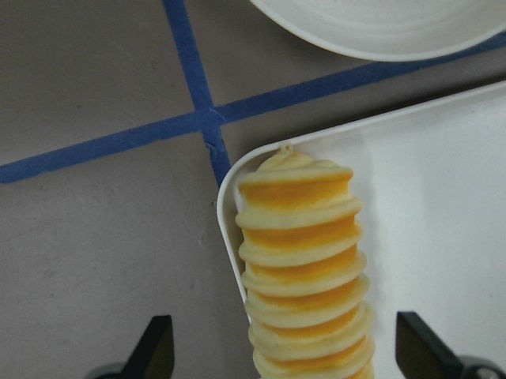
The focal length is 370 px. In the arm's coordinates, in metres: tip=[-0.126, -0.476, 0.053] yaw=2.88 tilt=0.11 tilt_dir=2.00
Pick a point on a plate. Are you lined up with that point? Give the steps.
Plate: pixel (366, 29)
Where the gripper would land: (277, 304)
Gap right in the picture ≈ 0.049 m
Gap up in the picture ≈ 0.128 m
Picture right, in the arm's axes = (cos(yaw), sin(yaw)) = (cos(2.88), sin(2.88)) = (-0.966, 0.259)
Picture up, in the arm's axes = (-sin(yaw), cos(yaw)) = (-0.259, -0.966)
Move = gap right × picture right + gap up × picture up = 0.049 × (-0.966, 0.259) + 0.128 × (-0.259, -0.966) = (-0.080, -0.111) m
Target = tip + move = (-0.126, -0.476) + (-0.080, -0.111) = (-0.206, -0.587) m
Length of the move = √((-0.080)² + (-0.111)²) = 0.137 m
Lined up (within 0.02 m)? 0.137 ≥ 0.02, so no
